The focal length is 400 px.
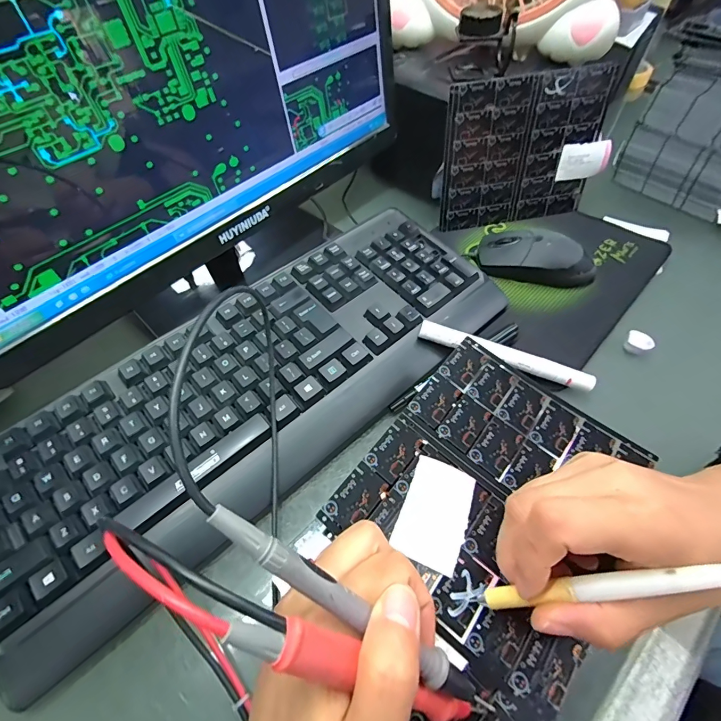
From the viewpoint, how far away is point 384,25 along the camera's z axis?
0.372 m

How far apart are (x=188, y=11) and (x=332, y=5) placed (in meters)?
0.133

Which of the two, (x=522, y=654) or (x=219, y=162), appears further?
(x=219, y=162)

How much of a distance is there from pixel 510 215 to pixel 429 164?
0.368 feet

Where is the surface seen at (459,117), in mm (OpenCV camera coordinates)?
(94, -233, 383)

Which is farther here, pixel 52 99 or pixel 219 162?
pixel 219 162

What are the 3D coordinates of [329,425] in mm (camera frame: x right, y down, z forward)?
(-24, 49, 308)

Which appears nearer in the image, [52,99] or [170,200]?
[52,99]

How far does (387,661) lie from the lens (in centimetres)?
13.5

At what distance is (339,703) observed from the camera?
0.464 feet

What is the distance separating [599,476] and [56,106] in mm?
355

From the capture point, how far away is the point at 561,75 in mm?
379

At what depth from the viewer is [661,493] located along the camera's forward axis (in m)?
0.184

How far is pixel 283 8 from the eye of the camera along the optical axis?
296mm

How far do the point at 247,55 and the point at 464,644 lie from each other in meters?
0.406

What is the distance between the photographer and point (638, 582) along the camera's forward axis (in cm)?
17.7

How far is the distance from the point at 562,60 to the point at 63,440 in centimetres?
59.5

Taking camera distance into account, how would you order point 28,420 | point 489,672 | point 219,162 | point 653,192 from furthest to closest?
point 653,192
point 219,162
point 28,420
point 489,672

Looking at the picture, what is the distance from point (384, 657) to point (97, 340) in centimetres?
36.6

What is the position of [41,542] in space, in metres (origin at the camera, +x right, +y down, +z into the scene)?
(-0.194, 0.110, 0.242)

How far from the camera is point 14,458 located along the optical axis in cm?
26.3

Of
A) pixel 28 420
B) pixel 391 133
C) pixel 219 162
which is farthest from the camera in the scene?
pixel 391 133

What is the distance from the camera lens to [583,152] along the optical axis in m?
0.435
